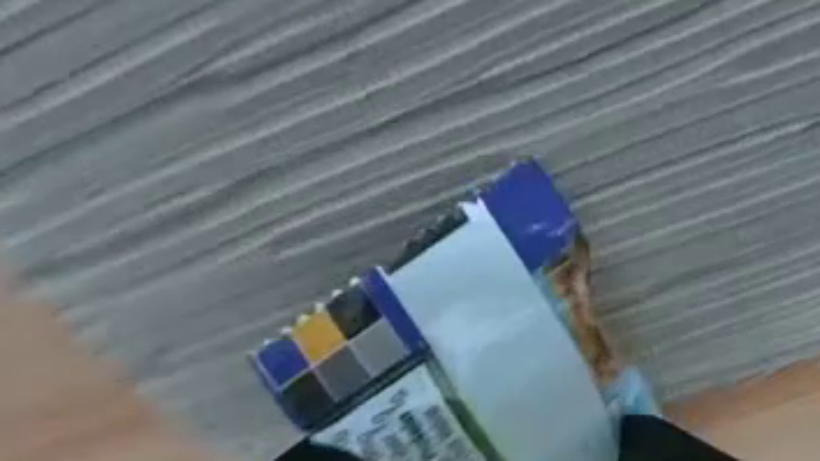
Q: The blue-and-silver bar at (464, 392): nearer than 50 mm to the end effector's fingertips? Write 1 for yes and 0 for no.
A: 1
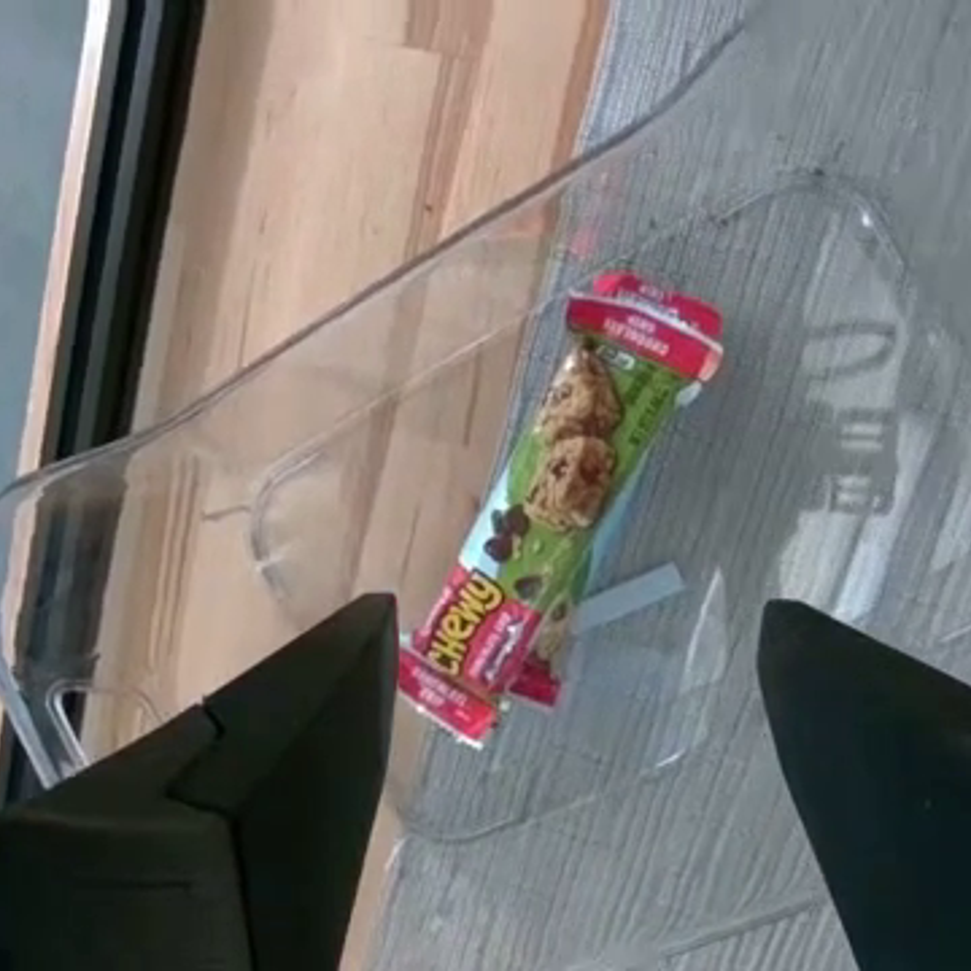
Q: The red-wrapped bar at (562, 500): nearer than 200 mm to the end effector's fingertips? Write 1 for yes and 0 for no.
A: 1
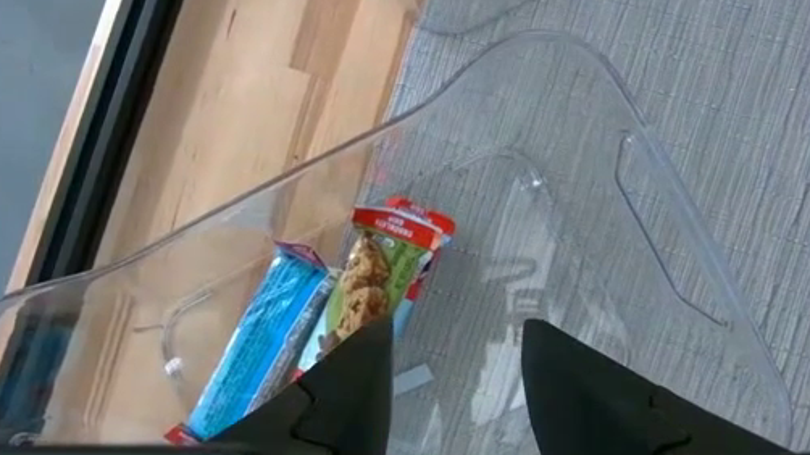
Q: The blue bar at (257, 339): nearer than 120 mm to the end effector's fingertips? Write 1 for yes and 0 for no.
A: 0
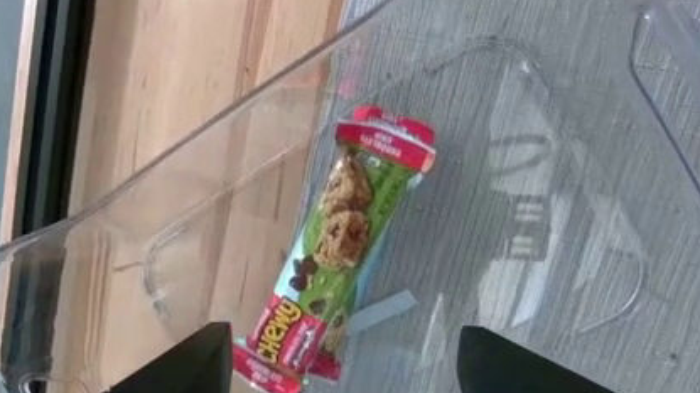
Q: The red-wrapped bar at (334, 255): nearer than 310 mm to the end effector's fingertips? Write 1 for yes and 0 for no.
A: 1
